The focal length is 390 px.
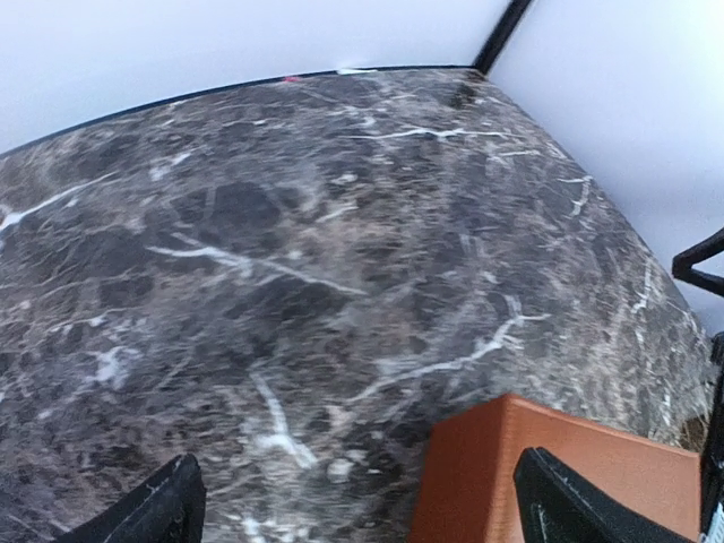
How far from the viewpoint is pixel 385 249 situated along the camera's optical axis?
330 mm

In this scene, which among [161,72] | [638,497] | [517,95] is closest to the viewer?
[638,497]

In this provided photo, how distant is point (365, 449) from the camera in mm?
235

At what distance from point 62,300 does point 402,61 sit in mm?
579

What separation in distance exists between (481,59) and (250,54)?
51.2 centimetres

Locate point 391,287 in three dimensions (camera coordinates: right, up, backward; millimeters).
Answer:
(32, -12, -311)

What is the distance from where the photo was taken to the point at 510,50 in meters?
0.651

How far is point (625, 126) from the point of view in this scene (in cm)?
54.1

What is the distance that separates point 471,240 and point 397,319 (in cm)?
13.1

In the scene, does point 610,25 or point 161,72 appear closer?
point 161,72

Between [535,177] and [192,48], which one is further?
[535,177]

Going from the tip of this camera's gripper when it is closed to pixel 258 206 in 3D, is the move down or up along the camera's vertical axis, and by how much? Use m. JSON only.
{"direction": "up", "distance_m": 0.109}

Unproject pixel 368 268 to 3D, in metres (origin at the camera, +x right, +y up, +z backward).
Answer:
(0.013, 0.004, -0.314)

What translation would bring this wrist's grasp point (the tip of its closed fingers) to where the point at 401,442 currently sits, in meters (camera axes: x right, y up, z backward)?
(0.030, -0.061, -0.152)

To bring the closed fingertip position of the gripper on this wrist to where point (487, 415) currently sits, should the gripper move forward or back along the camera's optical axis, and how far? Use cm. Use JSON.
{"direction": "forward", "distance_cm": 10.5}

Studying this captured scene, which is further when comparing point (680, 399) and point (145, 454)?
point (680, 399)

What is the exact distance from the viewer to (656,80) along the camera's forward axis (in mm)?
459

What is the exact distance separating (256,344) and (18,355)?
170mm

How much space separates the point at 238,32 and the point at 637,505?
54.5 cm

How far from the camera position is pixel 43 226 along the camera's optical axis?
23.8cm

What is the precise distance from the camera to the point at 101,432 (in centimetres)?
18.7

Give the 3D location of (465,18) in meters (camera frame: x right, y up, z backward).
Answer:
(0.197, 0.443, -0.558)

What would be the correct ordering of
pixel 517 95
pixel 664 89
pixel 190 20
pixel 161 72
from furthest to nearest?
pixel 517 95 → pixel 664 89 → pixel 161 72 → pixel 190 20

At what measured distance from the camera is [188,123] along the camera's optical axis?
1.118ft

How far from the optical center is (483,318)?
1.063ft

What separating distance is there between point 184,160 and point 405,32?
405mm

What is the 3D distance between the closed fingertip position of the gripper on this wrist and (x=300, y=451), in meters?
0.146
